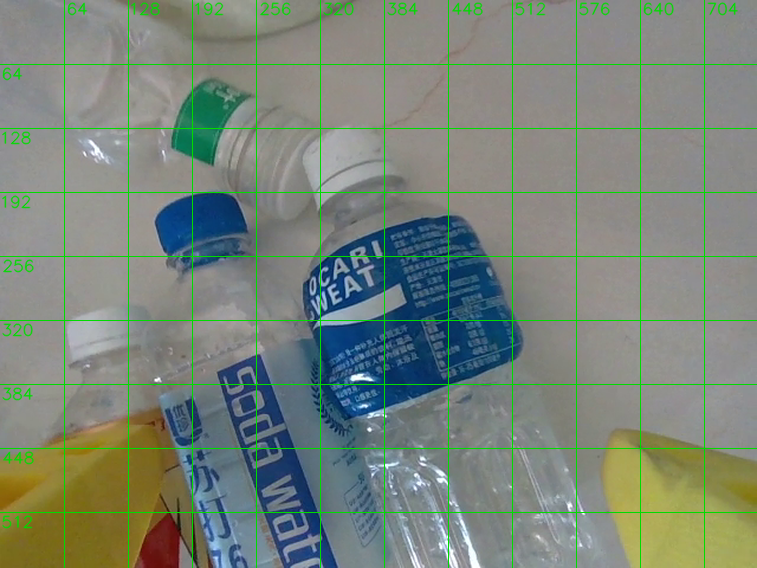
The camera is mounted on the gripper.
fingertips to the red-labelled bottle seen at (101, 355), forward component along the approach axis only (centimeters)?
7.2 centimetres

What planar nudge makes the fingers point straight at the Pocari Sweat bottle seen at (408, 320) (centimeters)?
0.7 centimetres to the right, 0.7 centimetres up

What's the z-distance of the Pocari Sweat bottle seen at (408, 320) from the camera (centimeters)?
12.6 centimetres

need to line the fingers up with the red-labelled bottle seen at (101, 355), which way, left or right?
left

